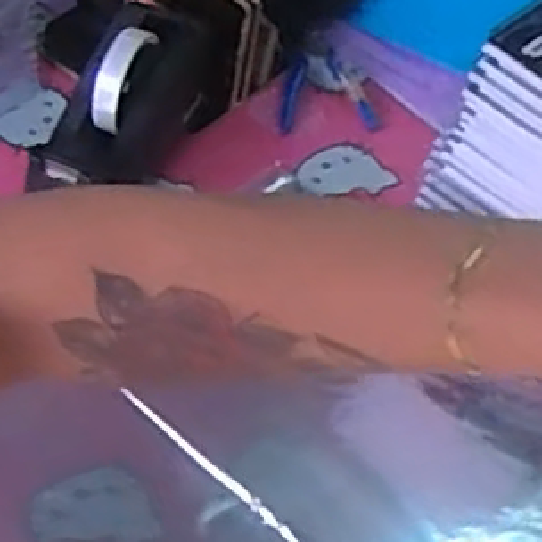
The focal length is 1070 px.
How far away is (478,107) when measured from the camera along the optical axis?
726mm

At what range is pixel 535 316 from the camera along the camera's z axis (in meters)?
0.328

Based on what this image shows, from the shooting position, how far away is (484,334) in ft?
1.104

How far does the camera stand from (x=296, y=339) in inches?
13.70

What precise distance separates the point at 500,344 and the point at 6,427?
1.492ft

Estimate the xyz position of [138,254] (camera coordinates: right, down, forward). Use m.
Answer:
(-0.044, -0.006, 0.350)

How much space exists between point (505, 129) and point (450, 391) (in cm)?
19.8

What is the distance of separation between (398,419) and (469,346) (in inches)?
18.75

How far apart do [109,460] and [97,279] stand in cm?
39.6

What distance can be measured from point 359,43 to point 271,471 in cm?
44.0

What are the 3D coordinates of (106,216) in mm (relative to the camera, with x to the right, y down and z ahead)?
(-56, -19, 361)

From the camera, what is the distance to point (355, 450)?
2.590 feet

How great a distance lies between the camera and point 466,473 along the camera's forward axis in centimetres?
81.2

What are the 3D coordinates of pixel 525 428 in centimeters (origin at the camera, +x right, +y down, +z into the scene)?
(18.2, 11.4, 81.9)

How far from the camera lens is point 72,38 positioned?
3.434ft

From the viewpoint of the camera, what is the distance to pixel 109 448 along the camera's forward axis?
2.384 ft

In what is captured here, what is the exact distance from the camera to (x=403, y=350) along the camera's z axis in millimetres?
345

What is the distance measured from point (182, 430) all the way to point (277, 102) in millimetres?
365
